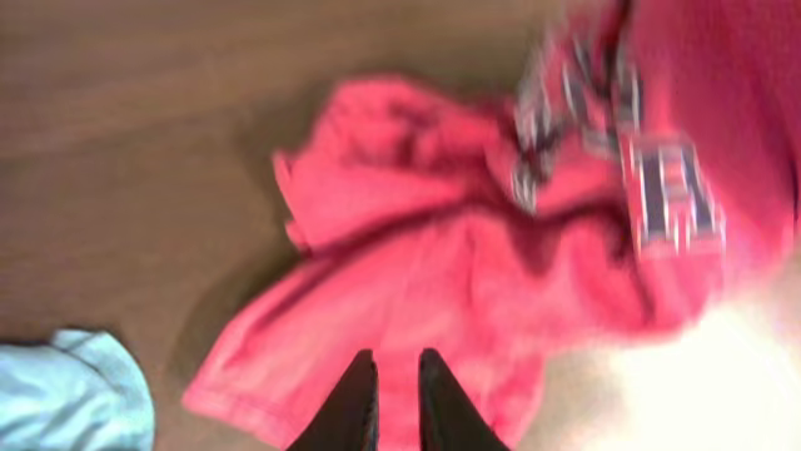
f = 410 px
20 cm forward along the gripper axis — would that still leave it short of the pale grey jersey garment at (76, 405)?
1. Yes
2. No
2
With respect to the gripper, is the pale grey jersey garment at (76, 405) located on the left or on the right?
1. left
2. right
1
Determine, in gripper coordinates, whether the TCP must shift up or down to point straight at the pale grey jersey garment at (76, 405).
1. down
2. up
1
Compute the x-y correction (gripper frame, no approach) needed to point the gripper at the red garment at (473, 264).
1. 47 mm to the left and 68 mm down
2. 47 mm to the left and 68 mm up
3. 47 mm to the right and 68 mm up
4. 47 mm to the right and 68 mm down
4
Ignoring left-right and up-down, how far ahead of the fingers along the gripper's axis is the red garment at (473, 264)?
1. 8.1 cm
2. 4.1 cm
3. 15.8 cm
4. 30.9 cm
3
